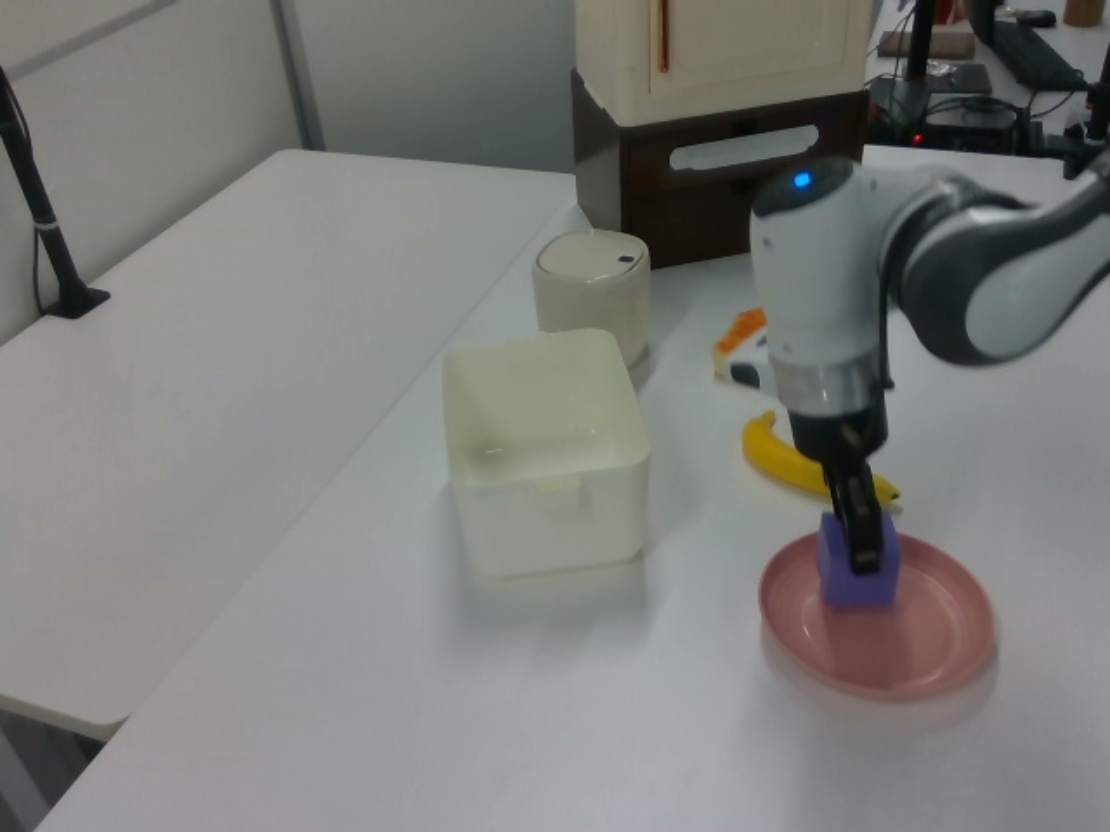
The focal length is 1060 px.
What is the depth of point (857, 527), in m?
0.83
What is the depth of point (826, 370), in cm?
77.1
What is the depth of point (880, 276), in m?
0.76
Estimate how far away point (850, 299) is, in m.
0.74
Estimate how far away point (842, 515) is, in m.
0.87
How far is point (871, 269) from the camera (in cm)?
74.3
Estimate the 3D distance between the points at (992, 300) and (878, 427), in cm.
18.4
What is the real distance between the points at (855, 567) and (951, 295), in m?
0.31
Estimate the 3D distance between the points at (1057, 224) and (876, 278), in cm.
13.2
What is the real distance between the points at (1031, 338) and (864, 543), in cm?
24.6
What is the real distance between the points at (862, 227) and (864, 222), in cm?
0.4
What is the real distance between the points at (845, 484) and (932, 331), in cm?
18.6
